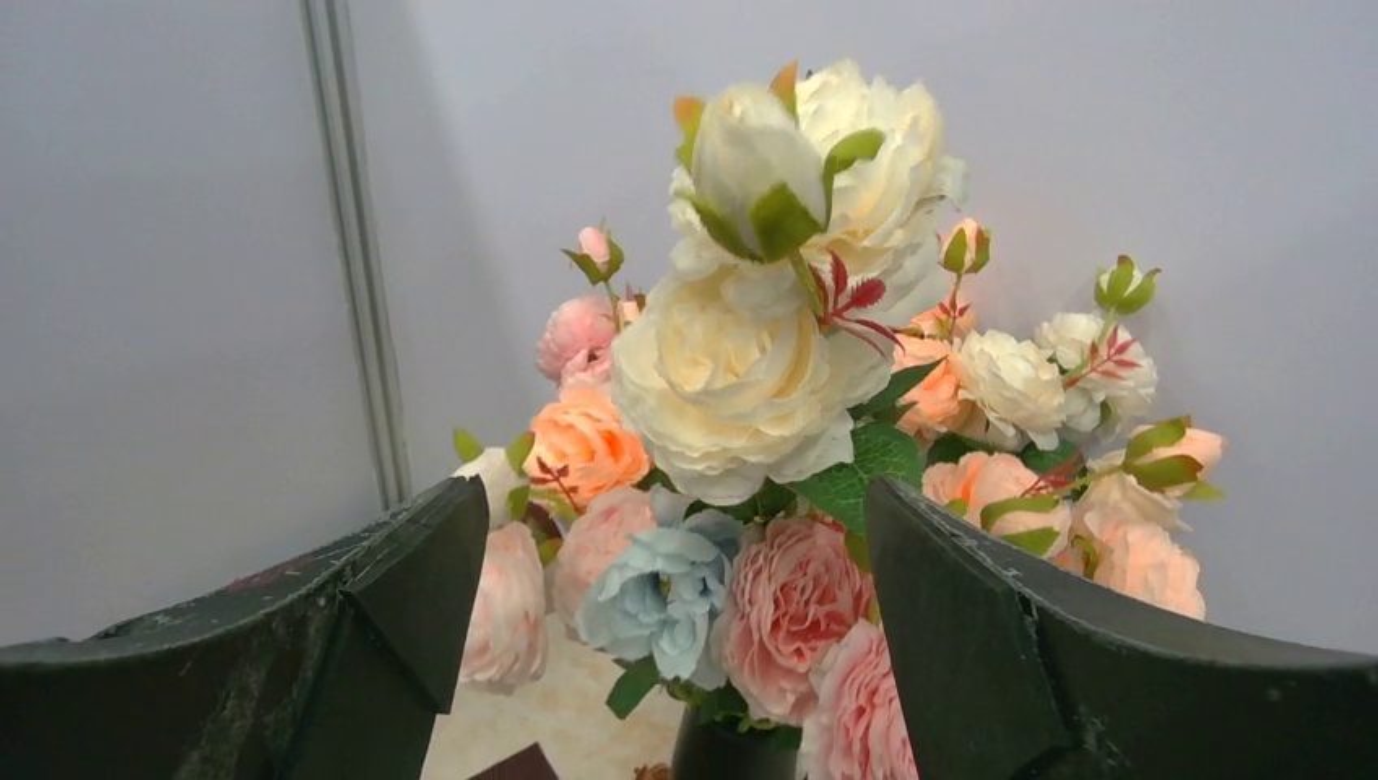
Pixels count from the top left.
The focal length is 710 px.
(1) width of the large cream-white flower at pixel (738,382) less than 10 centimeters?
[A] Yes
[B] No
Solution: A
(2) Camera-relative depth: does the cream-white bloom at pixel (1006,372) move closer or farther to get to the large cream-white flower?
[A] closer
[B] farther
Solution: A
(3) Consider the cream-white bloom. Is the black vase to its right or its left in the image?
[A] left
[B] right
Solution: A
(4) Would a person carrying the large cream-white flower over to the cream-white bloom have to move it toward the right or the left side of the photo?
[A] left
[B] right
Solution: B
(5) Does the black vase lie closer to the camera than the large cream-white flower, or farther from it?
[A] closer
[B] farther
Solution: B
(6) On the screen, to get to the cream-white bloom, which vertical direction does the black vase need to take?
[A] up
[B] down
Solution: A
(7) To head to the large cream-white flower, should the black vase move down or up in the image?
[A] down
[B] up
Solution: B
